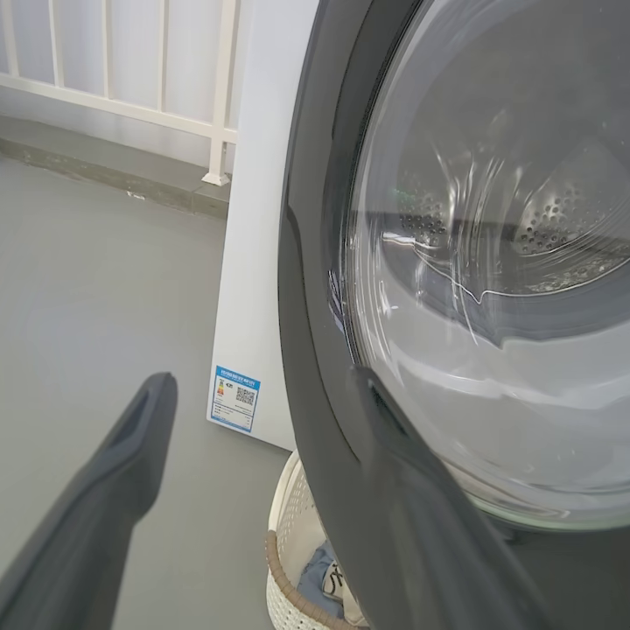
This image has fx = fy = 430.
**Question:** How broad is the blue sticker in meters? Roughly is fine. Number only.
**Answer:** 0.06

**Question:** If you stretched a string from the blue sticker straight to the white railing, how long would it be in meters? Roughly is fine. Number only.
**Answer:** 1.06

